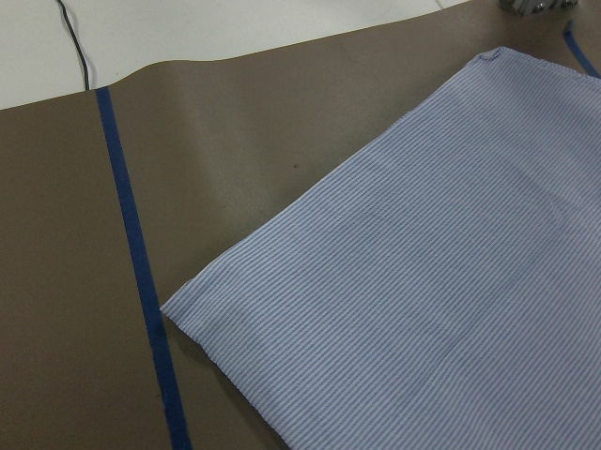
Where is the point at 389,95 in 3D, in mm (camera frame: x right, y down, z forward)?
(71, -107, 352)

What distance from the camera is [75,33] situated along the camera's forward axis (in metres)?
0.50

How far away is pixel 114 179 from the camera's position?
1.002 feet

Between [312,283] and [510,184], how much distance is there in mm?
167

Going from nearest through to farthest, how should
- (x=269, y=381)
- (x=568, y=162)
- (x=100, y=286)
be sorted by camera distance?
(x=269, y=381) < (x=100, y=286) < (x=568, y=162)

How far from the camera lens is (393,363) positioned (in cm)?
25.9

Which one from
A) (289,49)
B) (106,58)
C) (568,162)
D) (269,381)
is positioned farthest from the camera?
(106,58)

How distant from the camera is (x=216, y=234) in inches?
11.48

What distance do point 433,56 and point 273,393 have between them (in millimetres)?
300

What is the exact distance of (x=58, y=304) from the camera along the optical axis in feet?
0.87

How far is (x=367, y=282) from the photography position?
279 mm

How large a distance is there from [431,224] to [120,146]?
0.749 ft

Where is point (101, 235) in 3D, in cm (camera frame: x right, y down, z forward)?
(-13.1, 0.5, 28.7)

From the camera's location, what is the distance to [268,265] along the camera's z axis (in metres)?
0.28

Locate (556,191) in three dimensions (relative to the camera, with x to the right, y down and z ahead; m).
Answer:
(0.187, -0.026, 0.319)

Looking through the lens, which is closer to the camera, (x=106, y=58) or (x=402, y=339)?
(x=402, y=339)

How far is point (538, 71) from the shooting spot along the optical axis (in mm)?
371

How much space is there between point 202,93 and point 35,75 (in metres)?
0.26

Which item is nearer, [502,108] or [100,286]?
[100,286]

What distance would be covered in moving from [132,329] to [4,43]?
42.6 centimetres

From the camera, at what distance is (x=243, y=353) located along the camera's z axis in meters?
0.26

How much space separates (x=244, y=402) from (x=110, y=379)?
3.08 inches

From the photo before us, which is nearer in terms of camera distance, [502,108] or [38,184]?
[38,184]
